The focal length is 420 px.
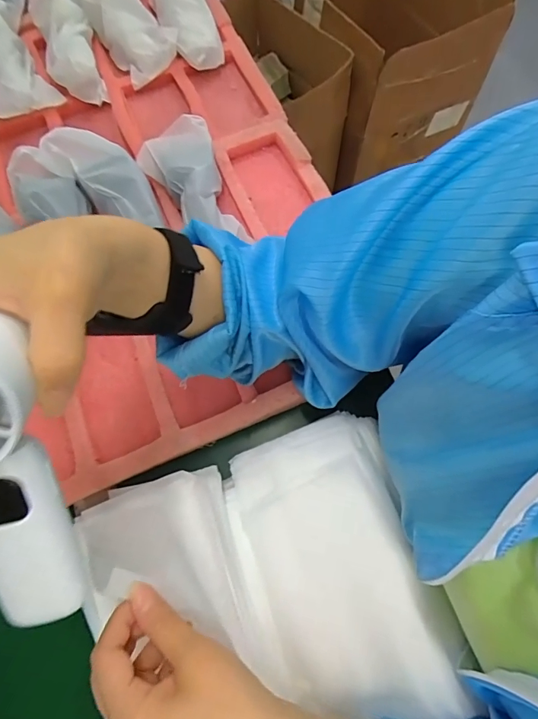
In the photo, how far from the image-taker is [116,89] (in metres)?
0.554

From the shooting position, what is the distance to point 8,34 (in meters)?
0.530

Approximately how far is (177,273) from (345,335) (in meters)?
0.123

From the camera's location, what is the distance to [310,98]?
970 mm

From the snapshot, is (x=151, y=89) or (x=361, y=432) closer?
(x=361, y=432)

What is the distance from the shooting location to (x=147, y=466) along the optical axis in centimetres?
38.8

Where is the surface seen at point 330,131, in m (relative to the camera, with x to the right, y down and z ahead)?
(0.156, -0.582, 1.077)

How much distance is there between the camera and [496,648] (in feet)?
0.835

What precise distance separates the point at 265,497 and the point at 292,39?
1105 millimetres

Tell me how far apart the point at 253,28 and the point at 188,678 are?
1284mm

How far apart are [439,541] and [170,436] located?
0.786ft

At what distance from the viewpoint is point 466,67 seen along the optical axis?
3.392 feet

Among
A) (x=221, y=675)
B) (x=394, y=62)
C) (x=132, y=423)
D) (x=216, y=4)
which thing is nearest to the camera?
(x=221, y=675)

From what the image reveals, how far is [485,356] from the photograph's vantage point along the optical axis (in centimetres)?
21.0

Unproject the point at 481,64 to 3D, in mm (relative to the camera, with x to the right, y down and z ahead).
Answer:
(527, -734, 1057)

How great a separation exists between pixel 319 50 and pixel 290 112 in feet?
0.539

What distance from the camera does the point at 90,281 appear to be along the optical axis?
0.626ft

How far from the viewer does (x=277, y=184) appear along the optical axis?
19.90 inches

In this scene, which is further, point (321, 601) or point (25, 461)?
point (321, 601)

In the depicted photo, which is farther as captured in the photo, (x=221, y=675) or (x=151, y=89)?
(x=151, y=89)

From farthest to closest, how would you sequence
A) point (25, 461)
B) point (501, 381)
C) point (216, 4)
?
point (216, 4) > point (501, 381) > point (25, 461)

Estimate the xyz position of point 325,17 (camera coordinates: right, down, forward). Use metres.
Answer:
(0.125, -0.767, 0.943)

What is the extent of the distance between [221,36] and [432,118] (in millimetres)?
792
